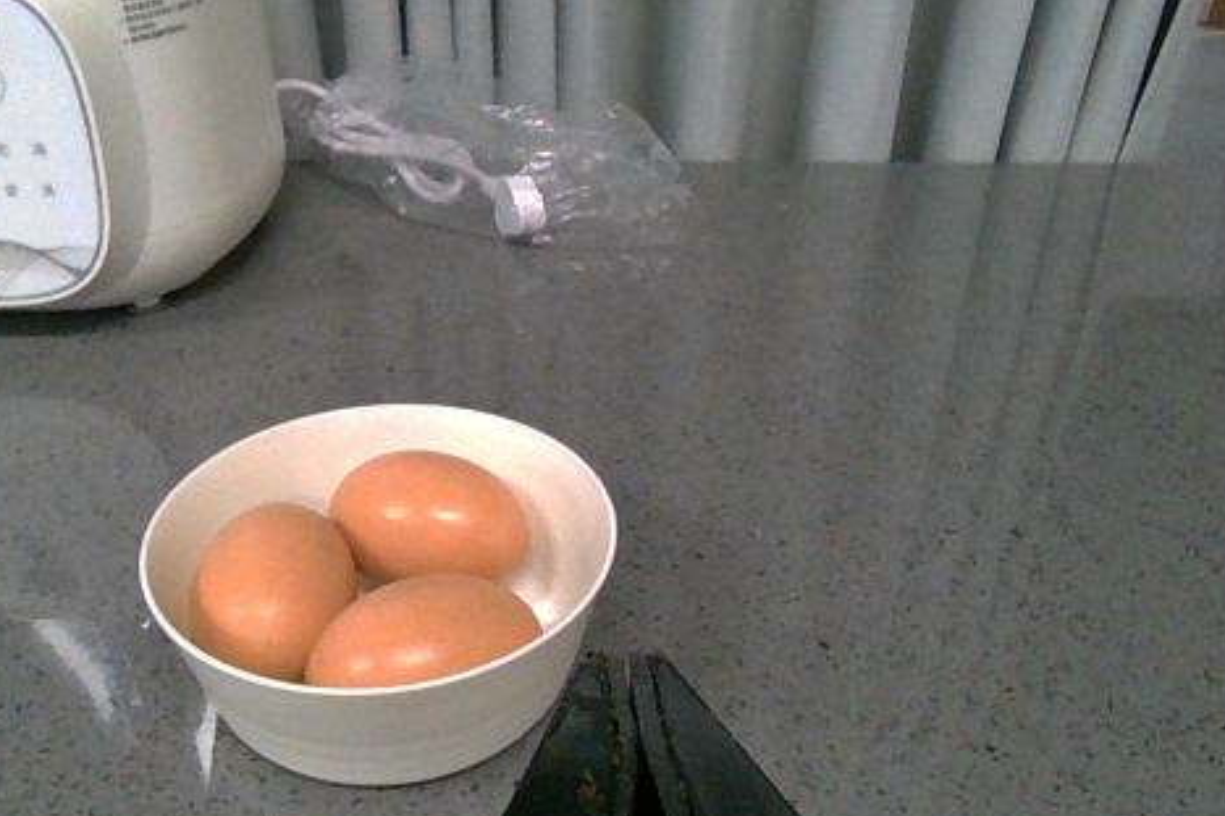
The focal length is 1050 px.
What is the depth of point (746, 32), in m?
0.650
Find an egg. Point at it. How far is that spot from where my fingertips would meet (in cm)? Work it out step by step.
Where the fingertips would meet: at (595, 683), depth ≈ 10.0 cm
Egg: at (415, 631), depth ≈ 23.3 cm
Forward = object depth - fingertip depth = 23.3 - 10.0 = 13.3 cm
Right of the fingertips ≈ -3.0 cm
Down from the fingertips ≈ 1.8 cm
Straight-line distance = √(forward² + right² + down²) = √(13.3² + (-3.0)² + 1.8²) = 13.8 cm
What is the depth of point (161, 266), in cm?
45.5
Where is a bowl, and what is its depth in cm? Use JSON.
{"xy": [426, 730], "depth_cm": 22.8}
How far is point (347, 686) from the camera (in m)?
0.228
